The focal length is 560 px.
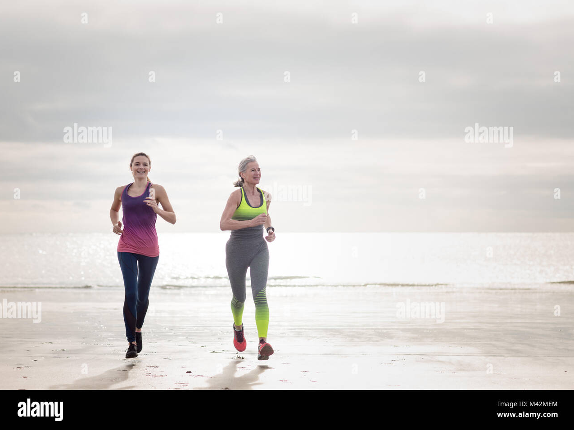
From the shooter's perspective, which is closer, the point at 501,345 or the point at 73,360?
the point at 73,360

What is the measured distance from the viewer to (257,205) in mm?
6590

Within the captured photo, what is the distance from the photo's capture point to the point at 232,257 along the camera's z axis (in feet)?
21.6

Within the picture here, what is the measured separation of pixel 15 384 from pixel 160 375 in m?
1.26

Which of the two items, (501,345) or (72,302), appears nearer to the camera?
(501,345)

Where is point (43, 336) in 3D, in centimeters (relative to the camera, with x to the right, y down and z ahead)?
(-354, 177, 820)

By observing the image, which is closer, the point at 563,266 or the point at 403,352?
the point at 403,352

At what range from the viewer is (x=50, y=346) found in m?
7.36

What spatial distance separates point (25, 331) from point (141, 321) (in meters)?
3.28

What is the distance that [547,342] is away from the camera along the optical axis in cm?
771

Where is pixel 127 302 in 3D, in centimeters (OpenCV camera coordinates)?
(-180, 100, 638)

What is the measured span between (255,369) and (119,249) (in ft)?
6.66

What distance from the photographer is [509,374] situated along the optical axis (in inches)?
220

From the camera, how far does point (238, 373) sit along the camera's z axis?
5.57 meters

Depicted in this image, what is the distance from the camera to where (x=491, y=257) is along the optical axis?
73782mm

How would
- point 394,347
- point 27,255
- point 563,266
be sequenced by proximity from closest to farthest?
point 394,347, point 563,266, point 27,255

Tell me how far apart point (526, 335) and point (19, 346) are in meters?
7.11

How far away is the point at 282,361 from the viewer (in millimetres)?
6227

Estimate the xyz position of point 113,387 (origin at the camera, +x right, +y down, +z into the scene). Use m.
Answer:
(-1.52, 1.51, 4.93)

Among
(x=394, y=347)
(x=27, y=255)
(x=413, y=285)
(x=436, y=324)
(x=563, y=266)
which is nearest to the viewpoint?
(x=394, y=347)

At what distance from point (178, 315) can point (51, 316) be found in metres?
2.34

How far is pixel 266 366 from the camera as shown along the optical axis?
5934 millimetres

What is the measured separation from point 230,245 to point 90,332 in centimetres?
344
